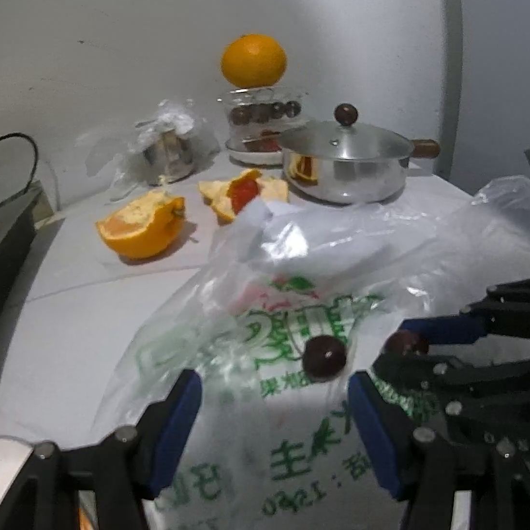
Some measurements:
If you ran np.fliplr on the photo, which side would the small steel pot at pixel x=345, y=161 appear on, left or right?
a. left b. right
a
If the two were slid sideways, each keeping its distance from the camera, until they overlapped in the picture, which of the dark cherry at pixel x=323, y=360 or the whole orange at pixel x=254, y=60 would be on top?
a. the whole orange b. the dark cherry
b
